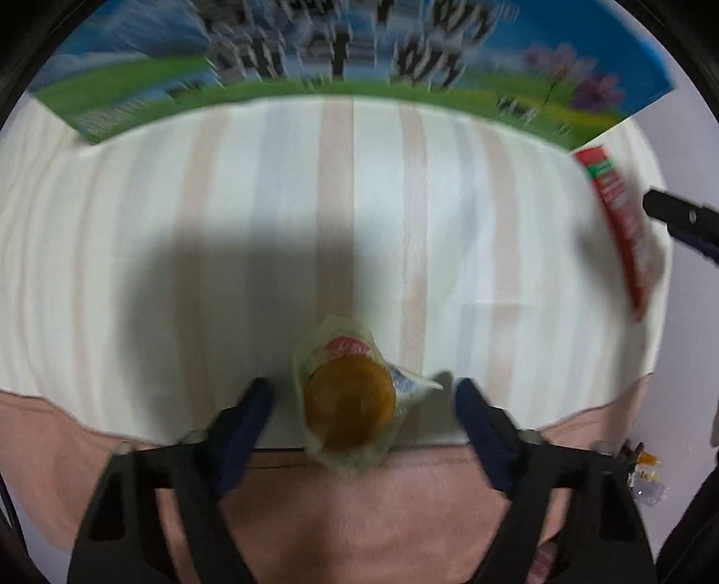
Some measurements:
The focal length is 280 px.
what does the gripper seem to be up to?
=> picking up a small wrapped item
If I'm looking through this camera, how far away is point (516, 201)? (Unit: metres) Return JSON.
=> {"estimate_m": 0.132}
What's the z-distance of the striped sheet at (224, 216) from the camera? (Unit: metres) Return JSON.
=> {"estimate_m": 0.119}
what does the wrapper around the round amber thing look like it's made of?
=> it looks like thin, see-through plastic.
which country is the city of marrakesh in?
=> morocco
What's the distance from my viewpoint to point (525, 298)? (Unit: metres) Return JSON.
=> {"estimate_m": 0.134}
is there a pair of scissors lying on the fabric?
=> no, there aren't any scissors on it.
